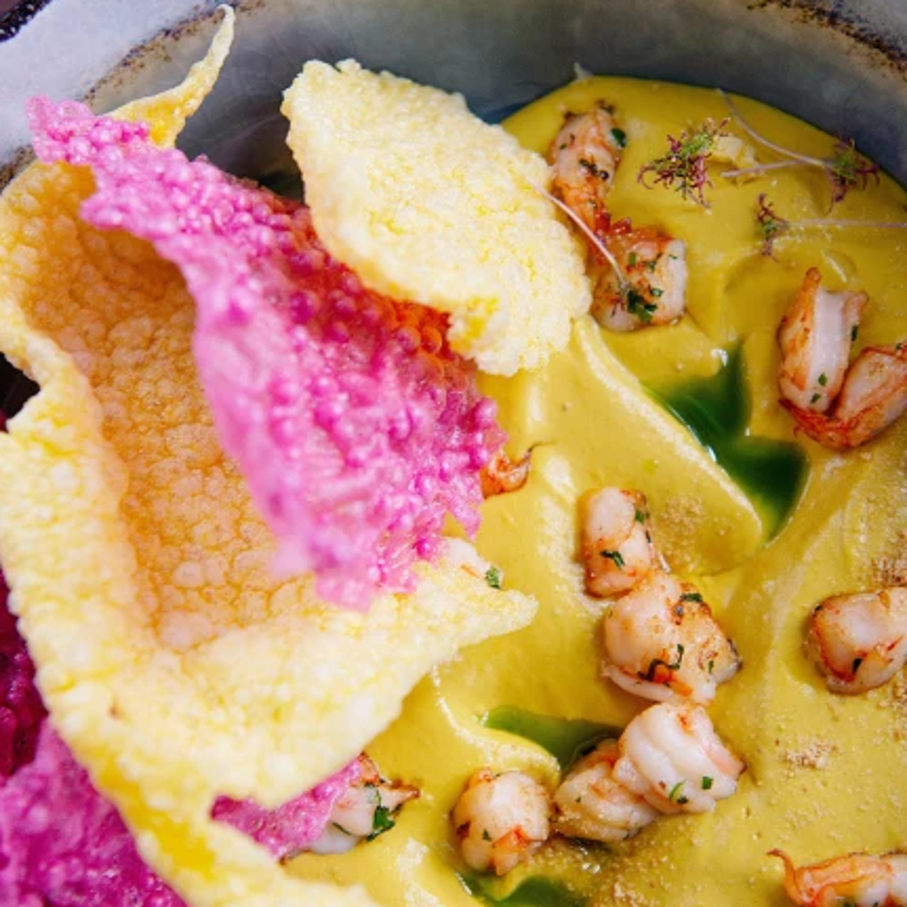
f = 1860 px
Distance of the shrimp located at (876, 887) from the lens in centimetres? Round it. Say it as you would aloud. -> thirty-two centimetres
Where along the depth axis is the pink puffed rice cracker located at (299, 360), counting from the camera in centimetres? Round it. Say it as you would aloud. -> thirty centimetres
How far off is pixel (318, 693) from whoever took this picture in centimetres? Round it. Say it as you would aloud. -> twenty-nine centimetres
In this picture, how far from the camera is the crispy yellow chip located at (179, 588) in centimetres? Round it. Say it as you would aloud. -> thirty-one centimetres
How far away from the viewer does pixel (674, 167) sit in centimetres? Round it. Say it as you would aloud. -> thirty-four centimetres
